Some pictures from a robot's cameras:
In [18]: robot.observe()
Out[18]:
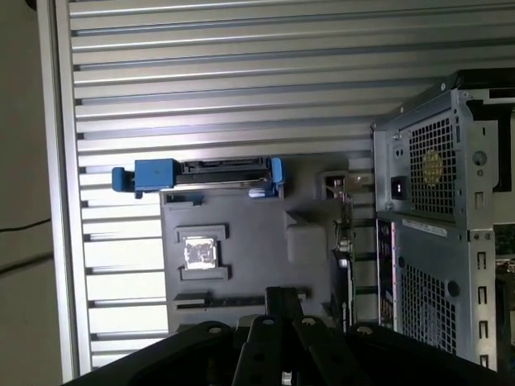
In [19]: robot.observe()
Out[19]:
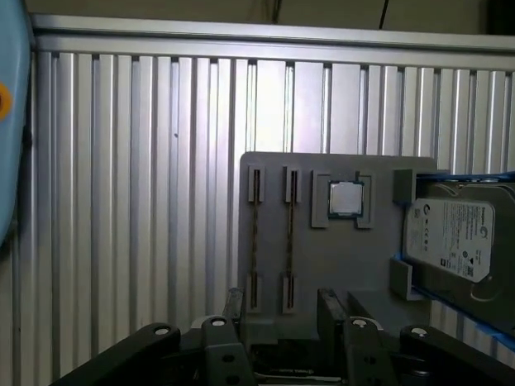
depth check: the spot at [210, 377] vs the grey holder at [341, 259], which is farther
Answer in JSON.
{"estimate": "grey holder at [341, 259]"}
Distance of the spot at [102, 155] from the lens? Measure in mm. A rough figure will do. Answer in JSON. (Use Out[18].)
{"estimate_mm": 380}
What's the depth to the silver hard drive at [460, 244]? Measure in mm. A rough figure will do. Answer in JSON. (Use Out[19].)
{"estimate_mm": 251}
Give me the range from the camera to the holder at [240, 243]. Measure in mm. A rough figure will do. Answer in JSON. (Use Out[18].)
{"estimate_mm": 370}
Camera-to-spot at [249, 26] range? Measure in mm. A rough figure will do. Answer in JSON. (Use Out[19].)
{"estimate_mm": 334}
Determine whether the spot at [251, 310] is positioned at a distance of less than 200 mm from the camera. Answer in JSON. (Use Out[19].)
{"estimate": false}
